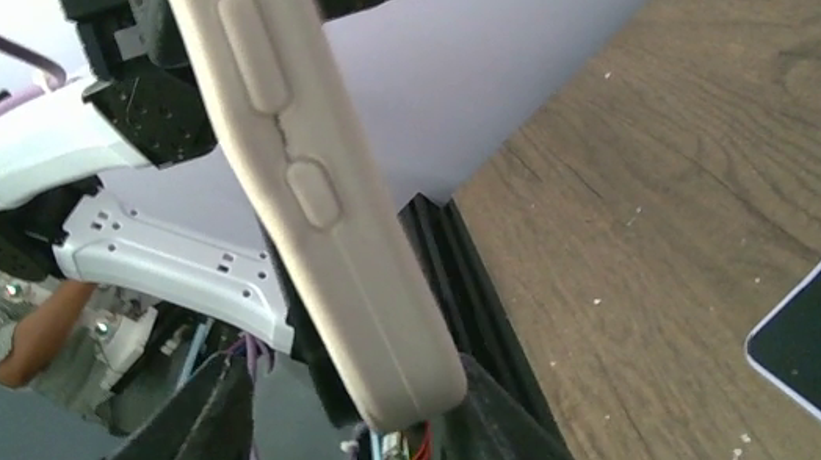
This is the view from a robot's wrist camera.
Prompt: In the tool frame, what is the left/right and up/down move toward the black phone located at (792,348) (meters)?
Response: It's 0.23m to the right and 0.14m down in the gripper's frame.

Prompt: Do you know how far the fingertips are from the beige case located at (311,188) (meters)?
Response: 0.04m from the fingertips.

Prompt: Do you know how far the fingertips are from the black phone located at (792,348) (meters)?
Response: 0.31m from the fingertips.

